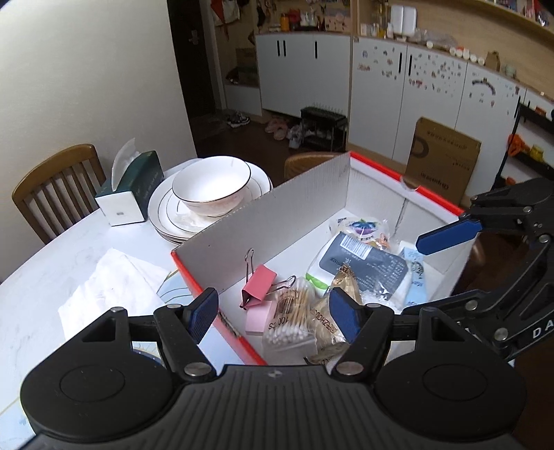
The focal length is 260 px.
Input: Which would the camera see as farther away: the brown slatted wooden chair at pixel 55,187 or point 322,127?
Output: Point 322,127
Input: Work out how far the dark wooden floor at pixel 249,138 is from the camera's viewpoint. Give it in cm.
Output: 238.9 cm
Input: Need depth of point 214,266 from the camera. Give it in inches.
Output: 11.5 in
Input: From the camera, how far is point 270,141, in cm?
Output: 231.4 cm
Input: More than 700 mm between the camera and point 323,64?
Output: Yes
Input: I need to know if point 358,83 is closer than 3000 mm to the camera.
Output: Yes
